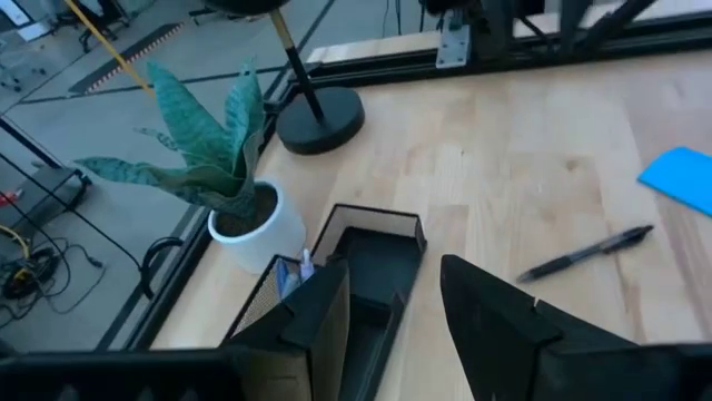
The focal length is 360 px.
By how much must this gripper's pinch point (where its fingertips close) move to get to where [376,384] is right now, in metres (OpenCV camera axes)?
(0.006, 0.146, 0.218)

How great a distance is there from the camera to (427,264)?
0.40 m

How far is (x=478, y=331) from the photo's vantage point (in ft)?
0.26

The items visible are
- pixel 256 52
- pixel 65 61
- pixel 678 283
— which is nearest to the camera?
pixel 678 283

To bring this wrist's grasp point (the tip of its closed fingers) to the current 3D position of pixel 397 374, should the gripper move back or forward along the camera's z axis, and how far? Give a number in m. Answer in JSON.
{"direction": "forward", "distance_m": 0.223}

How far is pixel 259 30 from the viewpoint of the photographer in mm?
3481

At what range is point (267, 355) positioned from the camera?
41 millimetres

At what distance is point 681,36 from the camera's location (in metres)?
0.51

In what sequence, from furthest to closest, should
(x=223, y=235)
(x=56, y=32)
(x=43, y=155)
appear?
(x=56, y=32), (x=43, y=155), (x=223, y=235)

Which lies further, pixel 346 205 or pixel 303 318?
pixel 346 205

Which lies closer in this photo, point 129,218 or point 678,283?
point 678,283

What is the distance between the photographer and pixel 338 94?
634 millimetres

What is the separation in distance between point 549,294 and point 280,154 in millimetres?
447

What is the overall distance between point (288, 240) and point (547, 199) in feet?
1.01

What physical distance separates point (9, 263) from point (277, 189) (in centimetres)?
250.9

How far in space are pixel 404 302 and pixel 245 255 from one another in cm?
19.3

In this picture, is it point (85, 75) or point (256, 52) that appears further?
point (85, 75)

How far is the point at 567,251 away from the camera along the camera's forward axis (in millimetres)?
365

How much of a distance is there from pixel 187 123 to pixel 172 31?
4.79 metres

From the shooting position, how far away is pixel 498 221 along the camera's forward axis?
16.14 inches

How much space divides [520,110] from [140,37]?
17.532 feet

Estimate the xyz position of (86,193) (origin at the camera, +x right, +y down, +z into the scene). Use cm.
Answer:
(-184.6, -7.4, 241.3)

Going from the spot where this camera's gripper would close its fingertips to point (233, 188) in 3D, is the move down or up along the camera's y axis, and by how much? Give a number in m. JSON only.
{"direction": "up", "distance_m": 0.035}

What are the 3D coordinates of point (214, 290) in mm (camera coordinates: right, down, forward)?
(-185, 110, 458)

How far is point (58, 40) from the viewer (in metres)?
4.95

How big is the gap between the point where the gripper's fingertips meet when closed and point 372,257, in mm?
314

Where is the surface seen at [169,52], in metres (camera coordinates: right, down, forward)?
(-2.010, -1.604, 3.791)
